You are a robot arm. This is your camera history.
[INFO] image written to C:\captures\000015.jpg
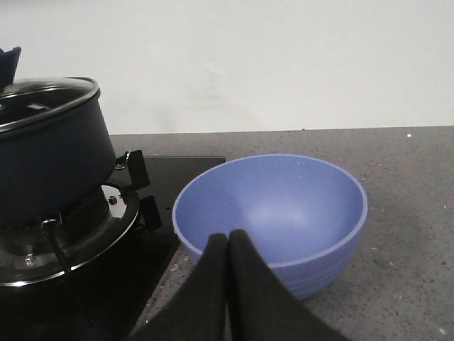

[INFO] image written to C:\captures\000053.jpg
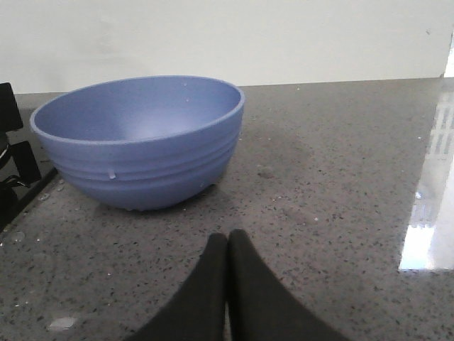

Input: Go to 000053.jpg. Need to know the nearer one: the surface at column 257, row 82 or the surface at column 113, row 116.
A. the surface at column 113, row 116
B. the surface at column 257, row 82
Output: A.
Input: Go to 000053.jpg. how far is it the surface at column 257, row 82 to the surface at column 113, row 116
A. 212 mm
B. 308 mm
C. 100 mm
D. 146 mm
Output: B.
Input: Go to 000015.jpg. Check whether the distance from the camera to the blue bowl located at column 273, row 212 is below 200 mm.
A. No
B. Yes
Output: A.
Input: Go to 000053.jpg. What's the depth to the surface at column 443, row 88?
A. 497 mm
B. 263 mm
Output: A.
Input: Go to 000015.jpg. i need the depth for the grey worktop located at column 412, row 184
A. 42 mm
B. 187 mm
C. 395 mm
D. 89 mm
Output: C.
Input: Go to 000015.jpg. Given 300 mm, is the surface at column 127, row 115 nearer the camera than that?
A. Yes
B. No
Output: B.
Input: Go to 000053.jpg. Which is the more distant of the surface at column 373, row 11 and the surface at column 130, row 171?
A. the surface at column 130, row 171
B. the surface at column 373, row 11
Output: B.
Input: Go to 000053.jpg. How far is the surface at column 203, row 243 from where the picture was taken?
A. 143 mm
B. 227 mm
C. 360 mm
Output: B.
